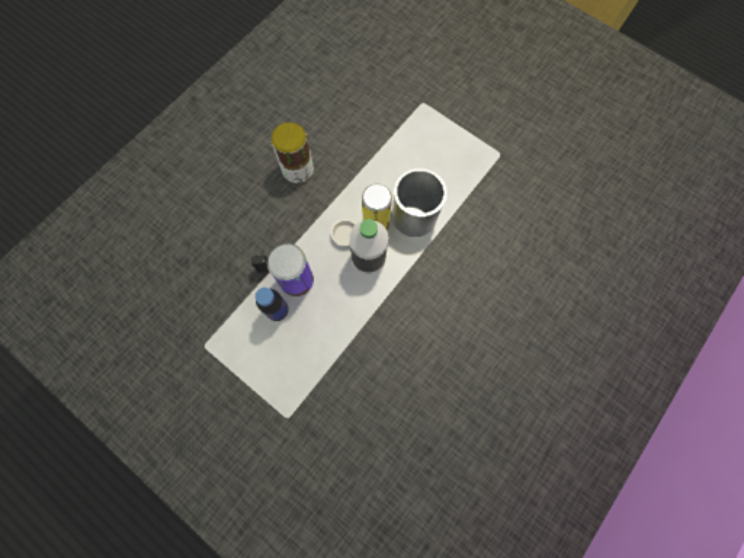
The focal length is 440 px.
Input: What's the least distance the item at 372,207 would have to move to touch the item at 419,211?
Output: 0.010 meters.
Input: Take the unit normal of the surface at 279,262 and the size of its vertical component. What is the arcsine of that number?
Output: 90°.
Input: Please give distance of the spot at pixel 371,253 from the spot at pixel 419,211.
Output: 0.196 meters.
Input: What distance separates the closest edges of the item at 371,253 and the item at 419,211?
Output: 0.050 meters.
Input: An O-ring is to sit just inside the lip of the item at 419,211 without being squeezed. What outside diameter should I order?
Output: 0.088 meters.
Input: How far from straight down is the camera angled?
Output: 16°.
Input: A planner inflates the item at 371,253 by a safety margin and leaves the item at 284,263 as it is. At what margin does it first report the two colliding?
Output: 0.080 meters.
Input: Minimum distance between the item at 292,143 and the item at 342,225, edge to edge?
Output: 0.119 meters.
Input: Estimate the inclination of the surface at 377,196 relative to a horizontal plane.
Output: 0°.
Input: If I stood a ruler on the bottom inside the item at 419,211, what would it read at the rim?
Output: 0.100 meters.
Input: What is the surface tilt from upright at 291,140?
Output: 89°.
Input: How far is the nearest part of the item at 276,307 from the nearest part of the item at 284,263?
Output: 0.013 meters.
